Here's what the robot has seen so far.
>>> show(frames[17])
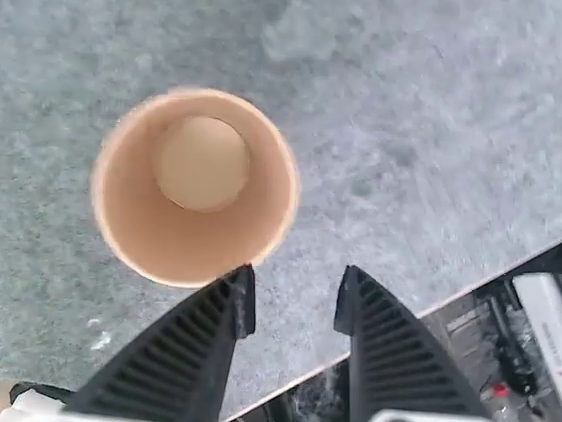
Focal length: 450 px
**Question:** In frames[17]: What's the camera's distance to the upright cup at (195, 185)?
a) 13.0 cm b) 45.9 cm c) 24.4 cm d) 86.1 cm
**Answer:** c

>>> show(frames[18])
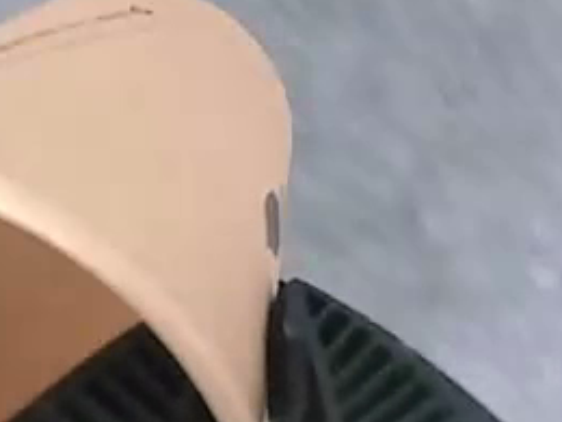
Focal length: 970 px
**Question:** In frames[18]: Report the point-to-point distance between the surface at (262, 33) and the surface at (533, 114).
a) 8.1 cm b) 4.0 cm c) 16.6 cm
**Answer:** a

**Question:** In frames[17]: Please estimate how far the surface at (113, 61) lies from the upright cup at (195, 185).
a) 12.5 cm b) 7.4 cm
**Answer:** b

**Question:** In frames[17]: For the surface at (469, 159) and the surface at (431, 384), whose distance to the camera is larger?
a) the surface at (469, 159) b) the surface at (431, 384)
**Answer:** a

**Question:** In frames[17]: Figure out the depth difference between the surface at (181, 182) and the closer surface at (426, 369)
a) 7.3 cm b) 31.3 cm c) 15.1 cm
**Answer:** c

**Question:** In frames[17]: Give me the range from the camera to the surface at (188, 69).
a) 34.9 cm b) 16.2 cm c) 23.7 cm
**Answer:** c

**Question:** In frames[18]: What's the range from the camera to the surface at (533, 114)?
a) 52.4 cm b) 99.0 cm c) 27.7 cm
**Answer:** c

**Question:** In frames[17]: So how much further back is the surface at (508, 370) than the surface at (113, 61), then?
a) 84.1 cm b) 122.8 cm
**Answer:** a

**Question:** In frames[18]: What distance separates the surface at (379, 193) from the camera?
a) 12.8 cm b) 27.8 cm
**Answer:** b

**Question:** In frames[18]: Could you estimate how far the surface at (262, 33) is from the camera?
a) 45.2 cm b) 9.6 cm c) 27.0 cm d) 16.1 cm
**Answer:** c

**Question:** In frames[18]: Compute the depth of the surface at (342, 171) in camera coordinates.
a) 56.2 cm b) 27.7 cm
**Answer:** b

